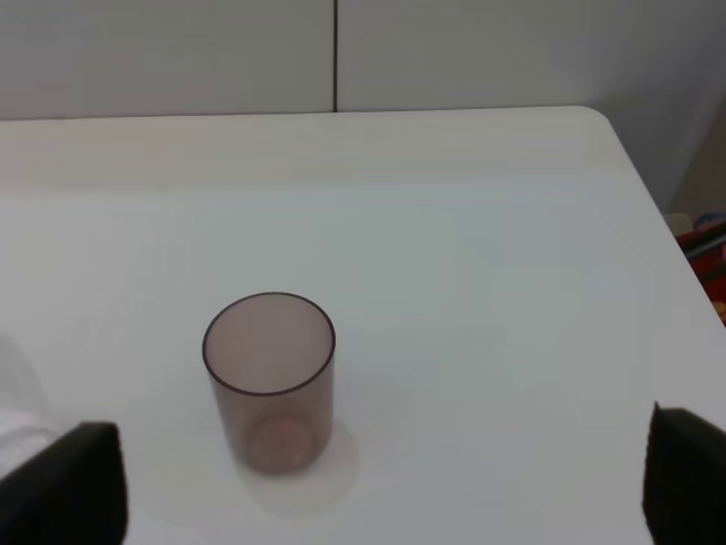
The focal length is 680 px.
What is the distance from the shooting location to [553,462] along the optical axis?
41.4 centimetres

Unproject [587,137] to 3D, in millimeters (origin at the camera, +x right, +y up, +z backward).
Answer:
(212, 130, -643)

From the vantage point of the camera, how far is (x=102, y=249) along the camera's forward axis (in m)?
0.54

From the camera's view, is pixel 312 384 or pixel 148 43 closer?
pixel 312 384

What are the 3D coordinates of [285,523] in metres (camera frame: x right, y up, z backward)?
(-0.042, -0.139, -0.387)

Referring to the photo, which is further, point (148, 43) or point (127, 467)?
point (148, 43)

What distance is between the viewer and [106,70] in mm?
624

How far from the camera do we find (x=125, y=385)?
1.476 feet

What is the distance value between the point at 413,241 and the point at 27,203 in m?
0.32

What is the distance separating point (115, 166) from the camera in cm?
60.8

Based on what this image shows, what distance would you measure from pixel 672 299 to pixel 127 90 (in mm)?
502

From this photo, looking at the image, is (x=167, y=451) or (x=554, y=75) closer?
(x=167, y=451)

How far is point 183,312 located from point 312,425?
0.539 feet

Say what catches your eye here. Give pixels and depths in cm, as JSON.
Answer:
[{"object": "bottle", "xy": [17, 409], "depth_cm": 43.7}, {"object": "mauve-pink cup", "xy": [269, 380], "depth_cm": 41.2}]

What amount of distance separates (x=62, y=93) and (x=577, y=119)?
0.49 m

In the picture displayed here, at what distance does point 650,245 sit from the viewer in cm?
54.4

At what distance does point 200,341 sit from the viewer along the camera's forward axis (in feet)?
1.56

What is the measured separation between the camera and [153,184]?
59.1cm
